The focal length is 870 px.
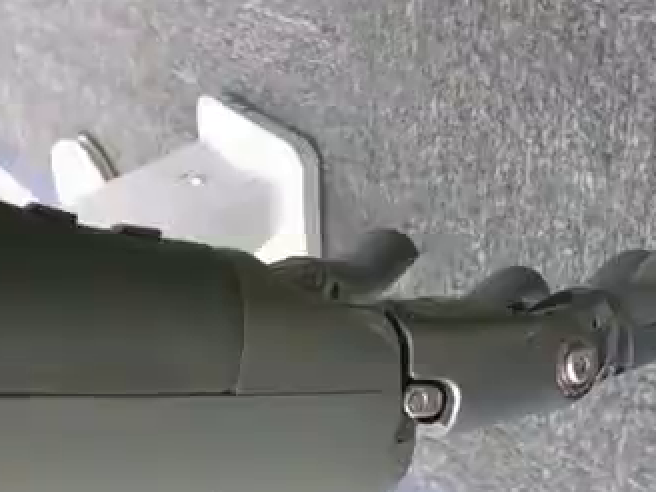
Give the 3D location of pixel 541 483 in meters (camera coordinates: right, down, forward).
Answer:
(0.206, 0.228, 0.829)

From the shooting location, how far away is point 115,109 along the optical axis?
1434mm

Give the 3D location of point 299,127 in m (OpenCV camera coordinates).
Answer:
(-0.029, -0.134, 0.982)

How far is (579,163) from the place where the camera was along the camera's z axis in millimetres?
656

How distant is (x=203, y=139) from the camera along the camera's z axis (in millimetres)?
1126

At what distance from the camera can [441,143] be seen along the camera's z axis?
0.788m

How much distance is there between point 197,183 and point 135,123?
37.7 cm

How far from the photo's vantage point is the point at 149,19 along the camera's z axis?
3.996ft

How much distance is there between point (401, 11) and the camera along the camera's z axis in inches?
30.66

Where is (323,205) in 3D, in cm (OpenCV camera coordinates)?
(-0.2, -4.7, 99.4)

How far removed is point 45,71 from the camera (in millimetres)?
1648

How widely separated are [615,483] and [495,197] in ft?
0.892

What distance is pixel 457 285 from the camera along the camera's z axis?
834 mm

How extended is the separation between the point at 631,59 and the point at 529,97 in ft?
0.363

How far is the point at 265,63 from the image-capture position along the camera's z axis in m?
1.004

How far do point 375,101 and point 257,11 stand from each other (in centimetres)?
21.7
